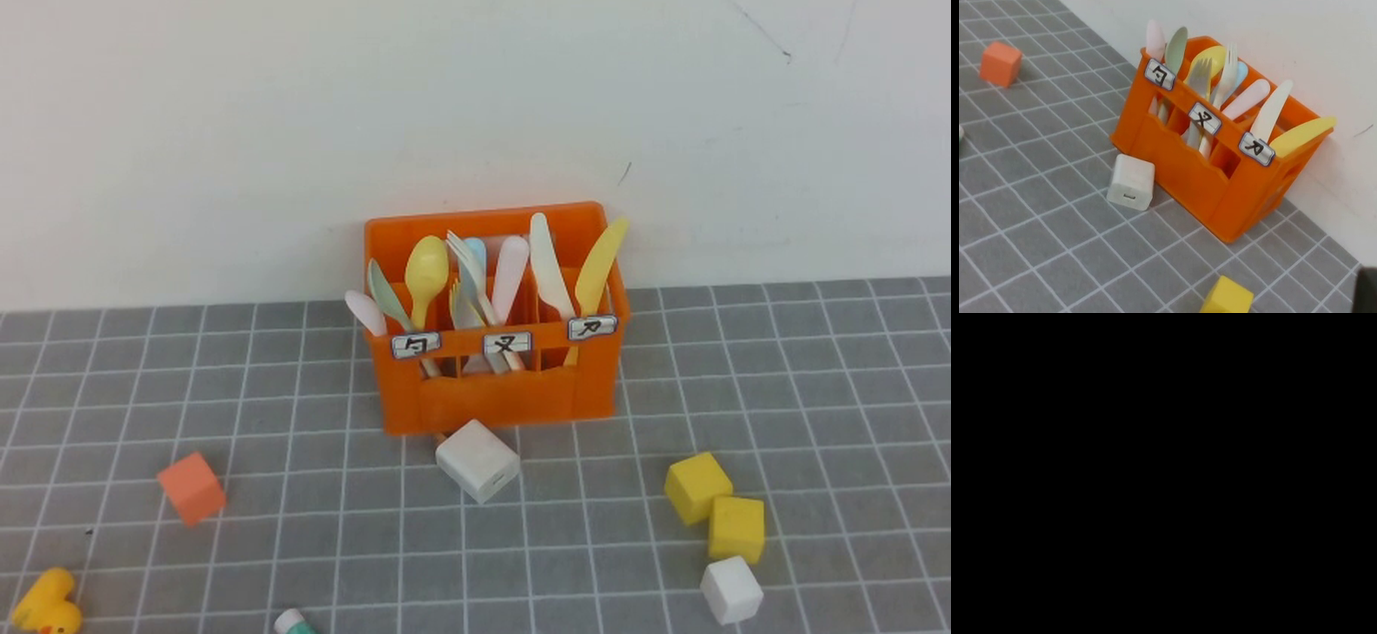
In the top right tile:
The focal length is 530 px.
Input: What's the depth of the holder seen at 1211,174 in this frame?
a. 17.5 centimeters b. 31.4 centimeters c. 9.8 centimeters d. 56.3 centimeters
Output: d
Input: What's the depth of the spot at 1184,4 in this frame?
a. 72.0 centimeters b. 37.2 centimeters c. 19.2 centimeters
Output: a
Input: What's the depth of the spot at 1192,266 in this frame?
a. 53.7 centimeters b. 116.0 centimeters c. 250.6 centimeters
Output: a
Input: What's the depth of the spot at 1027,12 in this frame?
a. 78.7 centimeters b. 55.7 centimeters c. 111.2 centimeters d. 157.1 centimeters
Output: a
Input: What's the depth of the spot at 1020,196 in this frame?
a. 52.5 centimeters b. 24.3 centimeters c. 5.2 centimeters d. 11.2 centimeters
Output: a
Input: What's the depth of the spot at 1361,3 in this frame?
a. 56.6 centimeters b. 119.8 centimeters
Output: a
